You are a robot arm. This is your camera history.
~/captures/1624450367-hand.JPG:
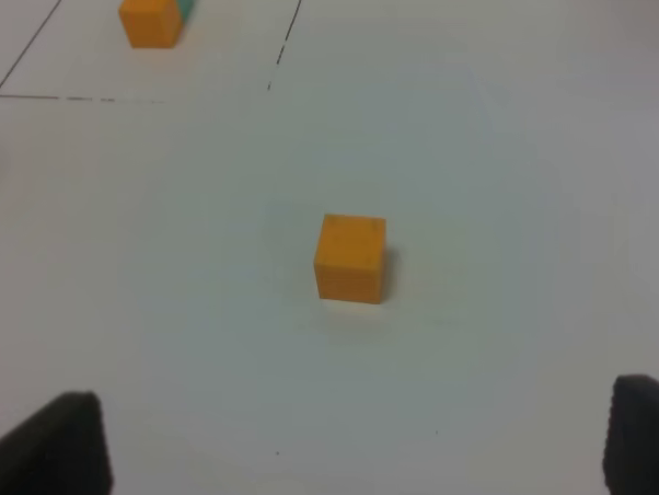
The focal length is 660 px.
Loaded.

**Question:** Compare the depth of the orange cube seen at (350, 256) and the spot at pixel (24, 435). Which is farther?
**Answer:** orange cube seen at (350, 256)

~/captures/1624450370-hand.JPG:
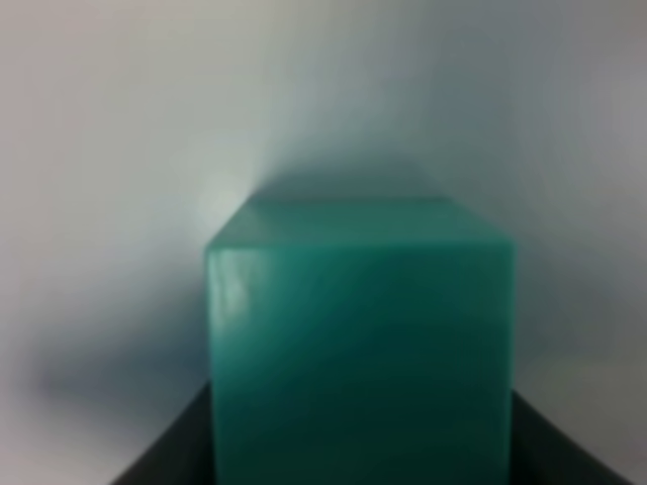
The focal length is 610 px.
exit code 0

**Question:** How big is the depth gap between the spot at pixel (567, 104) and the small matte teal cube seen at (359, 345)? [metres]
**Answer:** 0.023

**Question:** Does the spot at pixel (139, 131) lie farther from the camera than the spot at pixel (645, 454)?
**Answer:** Yes.

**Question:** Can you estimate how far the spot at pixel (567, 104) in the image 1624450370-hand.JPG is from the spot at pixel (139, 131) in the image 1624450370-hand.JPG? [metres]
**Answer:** 0.077

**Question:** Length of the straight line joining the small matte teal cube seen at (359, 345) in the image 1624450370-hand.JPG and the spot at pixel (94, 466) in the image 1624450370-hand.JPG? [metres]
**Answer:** 0.049

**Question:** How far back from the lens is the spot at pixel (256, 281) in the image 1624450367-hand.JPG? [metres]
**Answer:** 0.431

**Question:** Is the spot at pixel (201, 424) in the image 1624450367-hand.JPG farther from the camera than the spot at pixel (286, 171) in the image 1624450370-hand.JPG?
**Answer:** Yes.

